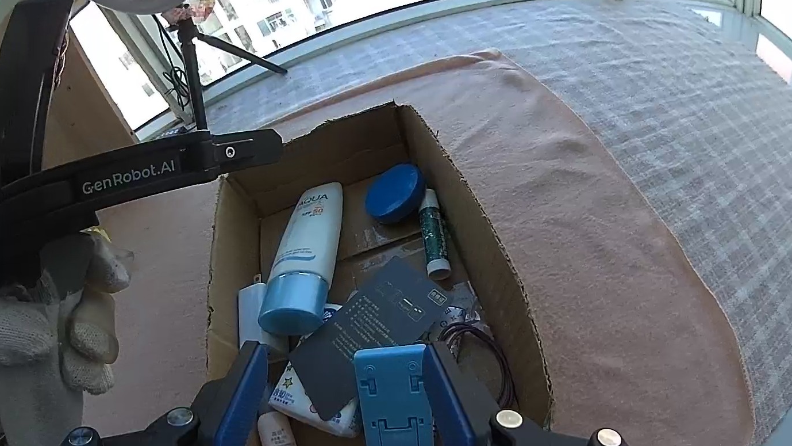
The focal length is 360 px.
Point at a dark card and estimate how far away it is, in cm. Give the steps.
Position in the image: (369, 335)
Endpoints: (306, 391), (426, 277)
Size in pixels = sqrt((426 - 306)**2 + (391 - 277)**2) = 166 px
Physical size ~ 9.6 cm
Depth = focal length * physical size / size in pixels = 360 * 9.6 / 166 = 20.8 cm
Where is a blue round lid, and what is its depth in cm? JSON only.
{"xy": [394, 194], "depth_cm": 26.9}
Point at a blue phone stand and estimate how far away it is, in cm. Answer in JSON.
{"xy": [396, 410], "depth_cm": 16.8}
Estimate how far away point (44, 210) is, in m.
0.09
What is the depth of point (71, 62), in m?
0.36
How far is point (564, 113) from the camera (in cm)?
27.8
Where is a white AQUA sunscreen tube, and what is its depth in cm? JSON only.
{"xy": [306, 249], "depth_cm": 23.4}
